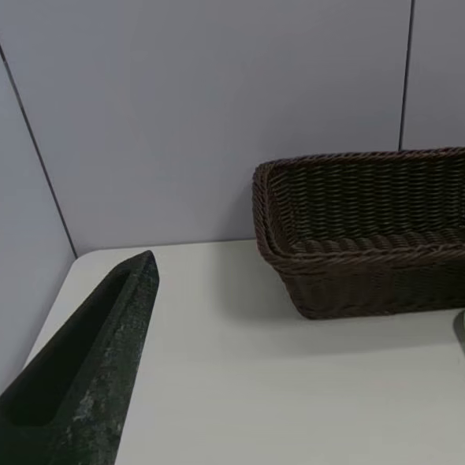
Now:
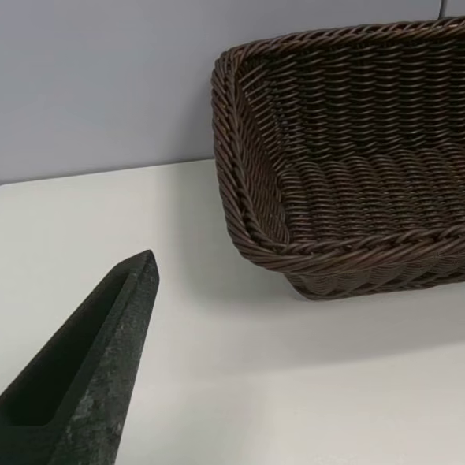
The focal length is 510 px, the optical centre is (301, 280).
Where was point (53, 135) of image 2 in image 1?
[140, 215]
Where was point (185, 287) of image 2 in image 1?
[218, 316]
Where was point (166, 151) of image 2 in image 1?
[216, 233]
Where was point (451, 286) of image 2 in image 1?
[408, 314]
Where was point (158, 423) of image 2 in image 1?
[197, 386]
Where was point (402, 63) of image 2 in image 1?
[375, 176]
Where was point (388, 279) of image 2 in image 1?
[363, 301]
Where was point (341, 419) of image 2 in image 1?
[326, 387]
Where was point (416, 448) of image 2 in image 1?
[378, 404]
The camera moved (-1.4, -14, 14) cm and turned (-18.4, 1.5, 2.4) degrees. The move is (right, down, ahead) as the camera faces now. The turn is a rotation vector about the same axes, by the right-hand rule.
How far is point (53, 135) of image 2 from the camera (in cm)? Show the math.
In image 1: (140, 215)
Lens distortion: small
With the camera's turn undone = (140, 215) rotated by (18.4, -1.5, -2.4) degrees = (102, 42)
Parallax in y = 42 - 135 = -93 px
Pixels from centre = 42 - 280 = -238 px
Depth = (focal length × move down - pixels from centre × move ahead) / parallax = (510 × (-14) - (-238) × 14) / (-93) = (-7140 - (-3332)) / (-93) = -3808 / (-93) = 40.9 cm
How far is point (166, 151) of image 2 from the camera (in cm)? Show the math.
In image 1: (216, 233)
Lens distortion: small
With the camera's turn undone = (216, 233) rotated by (18.4, -1.5, -2.4) degrees = (188, 60)
Parallax in y = 60 - 151 = -91 px
Pixels from centre = 60 - 280 = -220 px
Depth = (focal length × move down - pixels from centre × move ahead) / parallax = (510 × (-14) - (-220) × 14) / (-91) = (-7140 - (-3080)) / (-91) = -4060 / (-91) = 44.6 cm
